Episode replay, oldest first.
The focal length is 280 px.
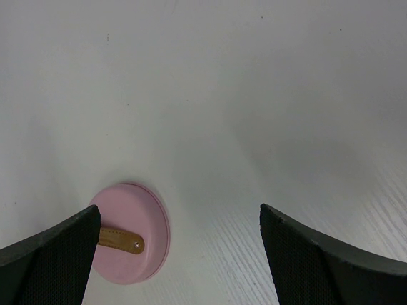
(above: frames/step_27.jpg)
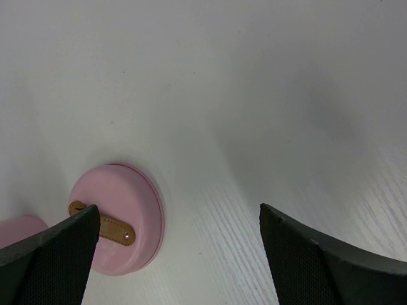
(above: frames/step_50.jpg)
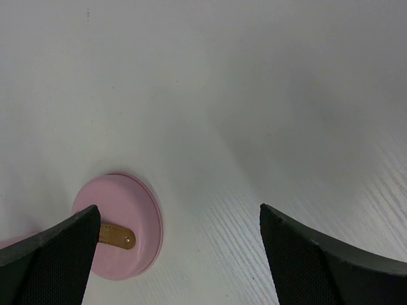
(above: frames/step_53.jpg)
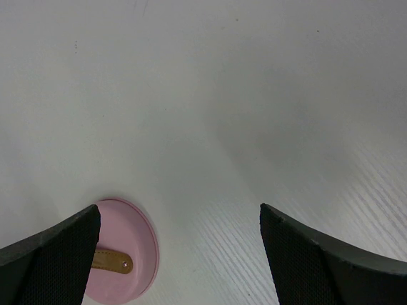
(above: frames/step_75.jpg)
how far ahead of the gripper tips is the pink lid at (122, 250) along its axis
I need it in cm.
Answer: 3
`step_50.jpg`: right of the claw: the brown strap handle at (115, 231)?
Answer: no
